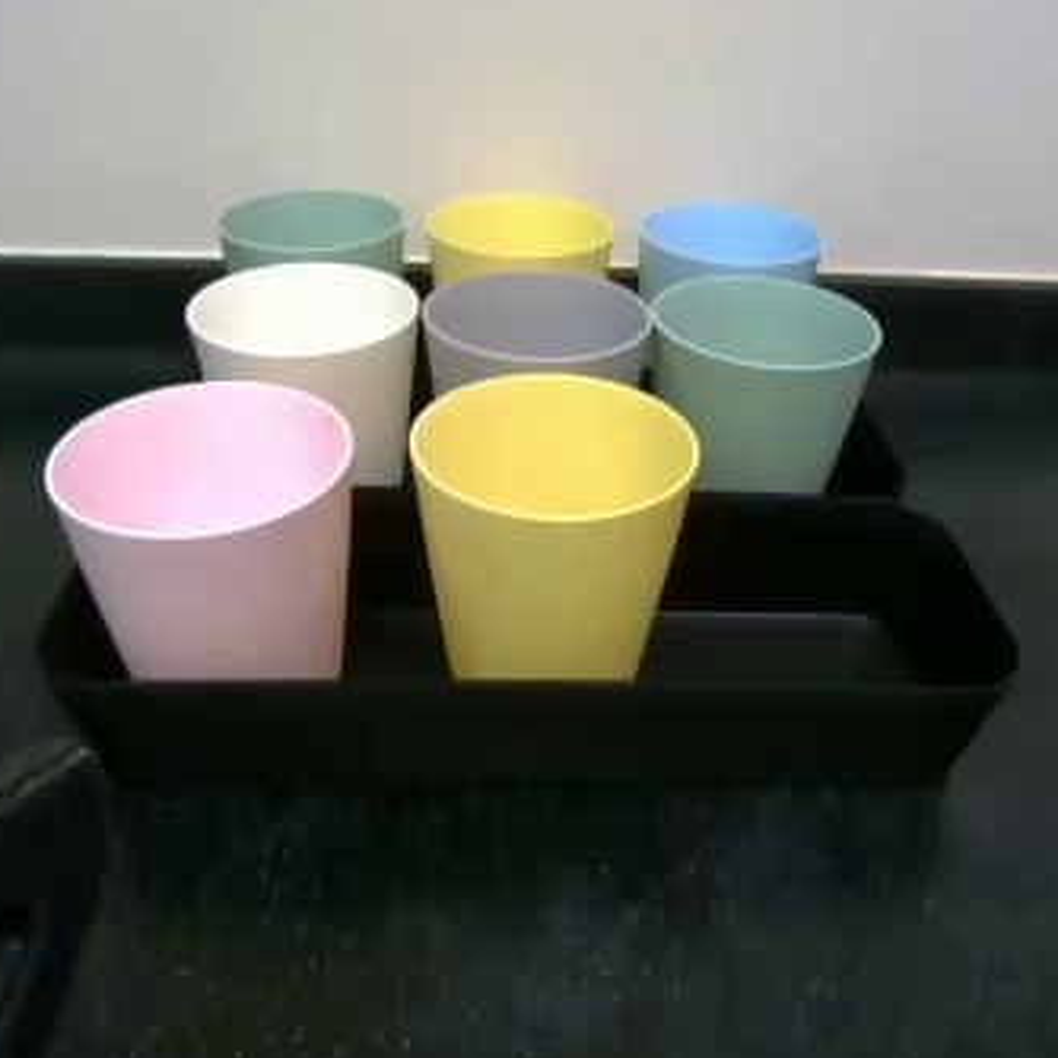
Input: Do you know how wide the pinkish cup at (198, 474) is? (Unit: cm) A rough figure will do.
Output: 7
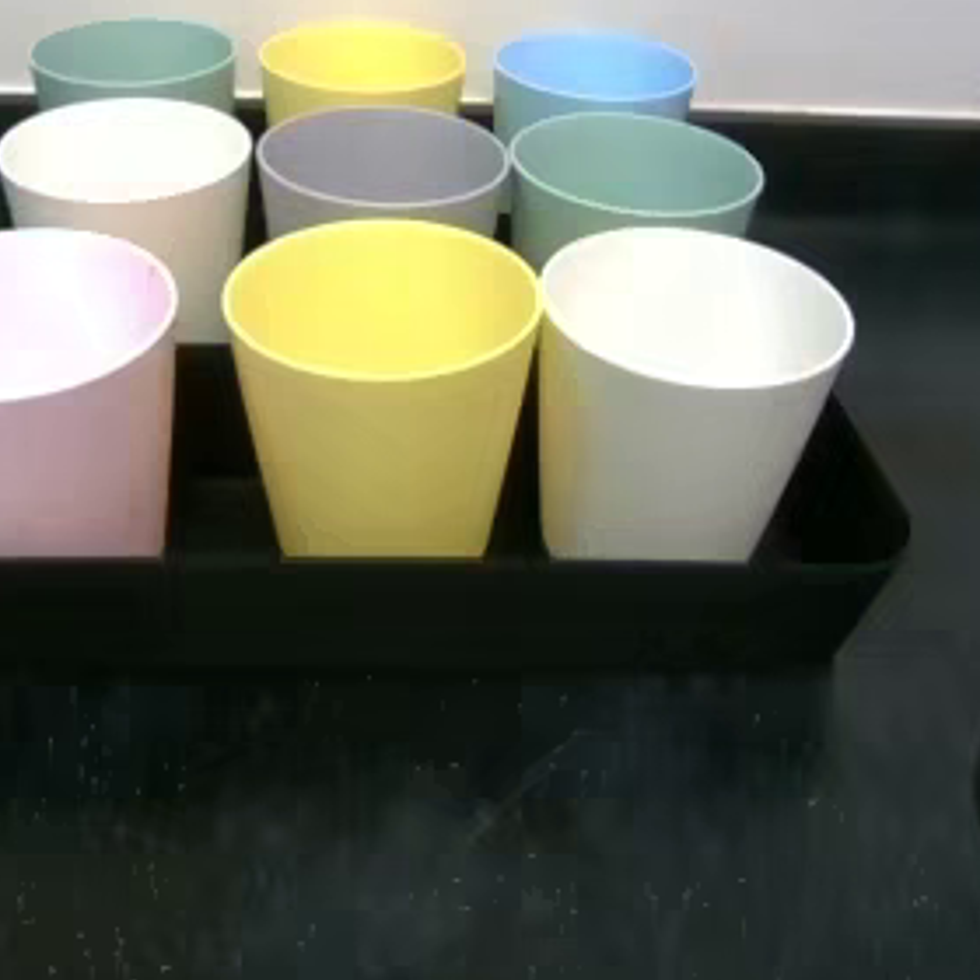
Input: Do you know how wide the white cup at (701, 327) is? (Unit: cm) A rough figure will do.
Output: 7
